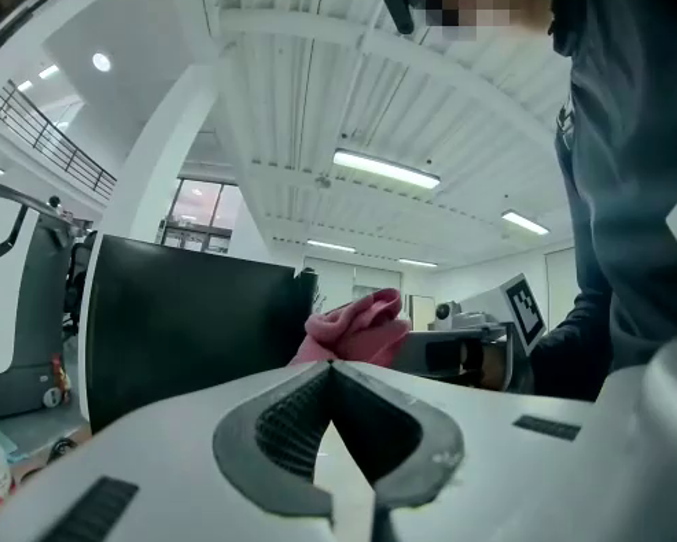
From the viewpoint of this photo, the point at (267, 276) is 0.31 m away.
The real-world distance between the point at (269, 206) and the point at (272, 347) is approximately 4.02 m.
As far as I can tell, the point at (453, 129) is 1.66 m from the camera.
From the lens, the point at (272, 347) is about 0.30 m away.
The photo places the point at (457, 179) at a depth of 2.41 m.
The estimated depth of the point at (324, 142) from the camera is 2.11 m.
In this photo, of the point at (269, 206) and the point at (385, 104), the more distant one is the point at (269, 206).
